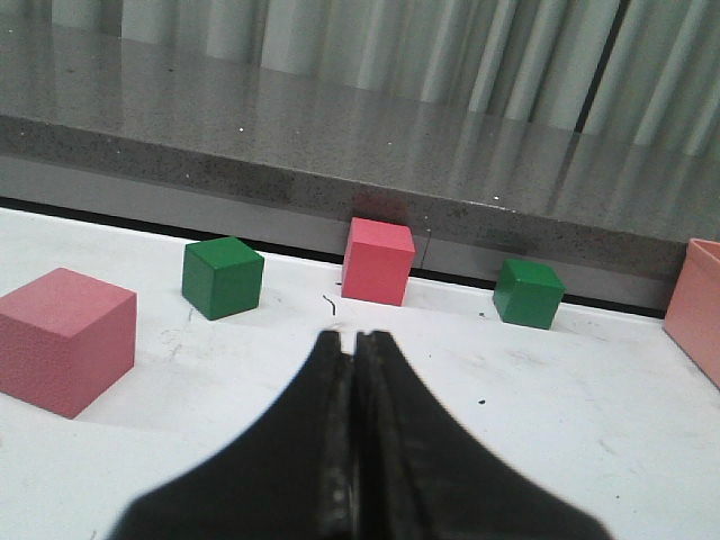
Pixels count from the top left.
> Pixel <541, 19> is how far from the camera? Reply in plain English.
Looking through the camera, pixel <541, 19> is about 109.6 centimetres away.
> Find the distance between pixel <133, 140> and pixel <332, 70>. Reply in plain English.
From pixel <133, 140> to pixel <332, 70> it is 68.8 centimetres.
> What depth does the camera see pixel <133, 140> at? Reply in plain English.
The z-distance from the camera to pixel <133, 140> is 53.5 centimetres.
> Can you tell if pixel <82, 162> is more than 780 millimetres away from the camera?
Nope.
